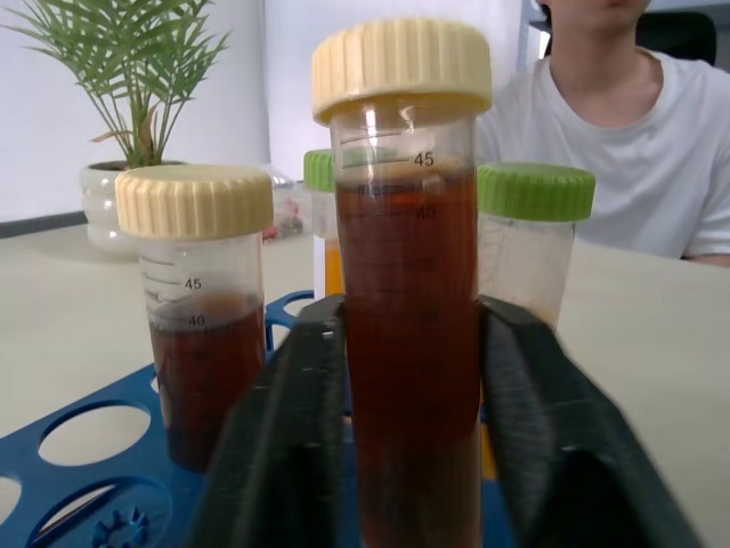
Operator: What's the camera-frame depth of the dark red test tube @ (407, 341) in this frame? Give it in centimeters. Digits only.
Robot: 8.8
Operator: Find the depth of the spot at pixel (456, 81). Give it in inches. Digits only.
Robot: 3.1
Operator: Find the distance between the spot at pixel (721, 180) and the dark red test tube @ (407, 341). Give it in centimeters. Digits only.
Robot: 70.8
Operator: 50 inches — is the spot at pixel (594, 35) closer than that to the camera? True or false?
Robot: true
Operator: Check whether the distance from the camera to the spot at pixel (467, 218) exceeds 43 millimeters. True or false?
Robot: true
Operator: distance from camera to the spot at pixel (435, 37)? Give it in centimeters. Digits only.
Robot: 7.6
